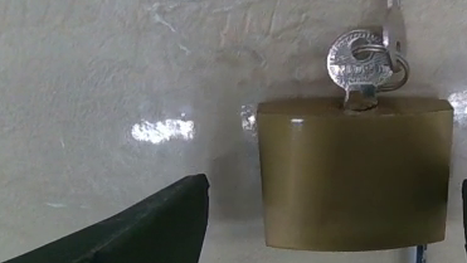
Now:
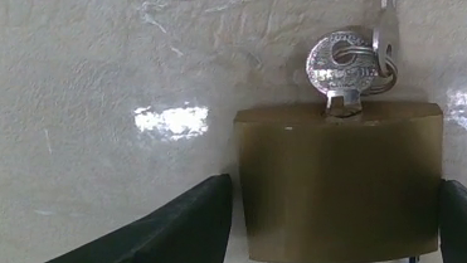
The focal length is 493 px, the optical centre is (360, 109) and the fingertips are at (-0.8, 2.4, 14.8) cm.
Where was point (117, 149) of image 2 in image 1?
[127, 143]
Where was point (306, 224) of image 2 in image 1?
[322, 212]
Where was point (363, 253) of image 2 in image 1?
[376, 241]
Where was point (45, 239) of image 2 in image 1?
[57, 231]
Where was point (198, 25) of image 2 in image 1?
[205, 25]
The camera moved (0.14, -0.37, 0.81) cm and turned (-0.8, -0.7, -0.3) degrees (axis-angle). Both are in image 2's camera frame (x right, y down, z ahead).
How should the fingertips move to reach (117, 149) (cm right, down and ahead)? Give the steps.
Match in image 1: (127, 143)
Lens distortion: small
With the camera's turn undone = (127, 143) rotated by (0.8, 0.7, 0.3) degrees = (134, 135)
Parallax in x = 134 − 117 = 17 px
Pixels from centre = 134 − 360 = -226 px
Depth = (focal length × move right − pixels from centre × move ahead) / parallax = (493 × 0.14 − (-226) × 0.81) / 17 = (69.02 − (-183.06)) / 17 = 252.08 / 17 = 14.8 cm
Right of the camera = (x − centre x) × depth / focal length = (117 − 360) × 14.8 / 493 = -7.3 cm
Down from the camera = (y − centre y) × depth / focal length = (149 − 109) × 14.8 / 493 = 1.2 cm
Offset = (right, down, depth) − fingertips = (-7.3, 1.2, 14.8) − (-0.8, 2.4, 14.8) = (-6.5, -1.2, 0.0) cm
Would closing now pinch that exact spot? no
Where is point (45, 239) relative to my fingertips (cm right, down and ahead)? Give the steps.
Match in image 1: (57, 231)
Lens distortion: small
With the camera's turn undone = (57, 231) rotated by (0.8, 0.7, 0.3) degrees = (66, 221)
Parallax in x = 66 − 45 = 21 px
Pixels from centre = 66 − 360 = -294 px
Depth = (focal length × move right − pixels from centre × move ahead) / parallax = (493 × 0.14 − (-294) × 0.81) / 21 = (69.02 − (-238.14)) / 21 = 307.16 / 21 = 14.6 cm
Right of the camera ≈ -9.5 cm
Down from the camera ≈ 3.9 cm
Offset = (right, down, depth) − fingertips = (-9.5, 3.9, 14.6) − (-0.8, 2.4, 14.8) = (-8.7, 1.5, -0.2) cm
Would closing now pinch that exact spot? no
